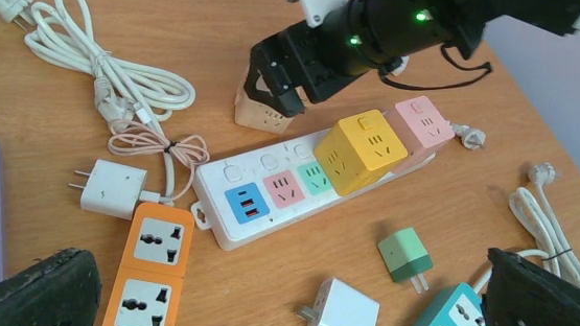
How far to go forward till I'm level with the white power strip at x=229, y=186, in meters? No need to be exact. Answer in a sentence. Measured along the approach axis, the fingertips are short of the white power strip at x=229, y=186 by 0.24 meters.
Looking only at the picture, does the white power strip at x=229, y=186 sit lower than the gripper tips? No.
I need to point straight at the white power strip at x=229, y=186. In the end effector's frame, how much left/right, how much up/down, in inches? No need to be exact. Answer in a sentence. The in-plane displacement from the gripper axis to the white power strip at x=229, y=186 amounts to 2 inches to the left and 6 inches down.
